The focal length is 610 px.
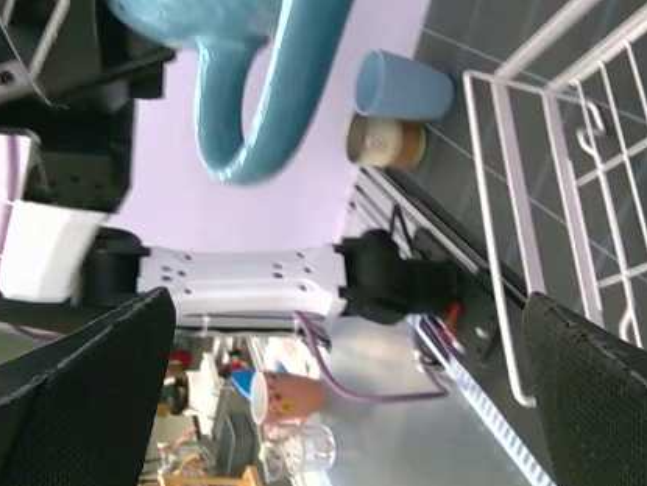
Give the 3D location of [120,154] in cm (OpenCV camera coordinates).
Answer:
(-11.4, -5.0, 34.9)

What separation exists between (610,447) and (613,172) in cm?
45.6

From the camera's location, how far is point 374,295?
0.609m

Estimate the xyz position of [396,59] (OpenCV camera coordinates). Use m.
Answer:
(0.084, -0.210, 0.689)

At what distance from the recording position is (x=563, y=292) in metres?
0.539

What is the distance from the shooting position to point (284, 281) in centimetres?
60.0

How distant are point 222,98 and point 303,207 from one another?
30.90 inches

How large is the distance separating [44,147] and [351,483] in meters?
0.714

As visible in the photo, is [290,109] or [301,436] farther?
[301,436]

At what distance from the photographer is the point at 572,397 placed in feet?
0.354

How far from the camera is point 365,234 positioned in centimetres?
64.6

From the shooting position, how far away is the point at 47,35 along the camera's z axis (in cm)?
18.1

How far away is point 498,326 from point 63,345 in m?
0.551

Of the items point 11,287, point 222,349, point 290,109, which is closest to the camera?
point 290,109

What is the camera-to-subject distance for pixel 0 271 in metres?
0.496

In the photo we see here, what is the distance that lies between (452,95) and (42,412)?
69.9 centimetres

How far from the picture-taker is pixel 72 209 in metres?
0.389

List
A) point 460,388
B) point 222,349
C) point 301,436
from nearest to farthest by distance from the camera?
1. point 460,388
2. point 301,436
3. point 222,349

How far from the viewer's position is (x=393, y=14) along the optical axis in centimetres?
82.5

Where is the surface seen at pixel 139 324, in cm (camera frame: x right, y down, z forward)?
(-3.6, 1.6, 12.2)

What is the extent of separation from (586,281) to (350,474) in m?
0.568

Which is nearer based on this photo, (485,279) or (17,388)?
(17,388)

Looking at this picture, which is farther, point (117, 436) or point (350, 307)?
point (350, 307)
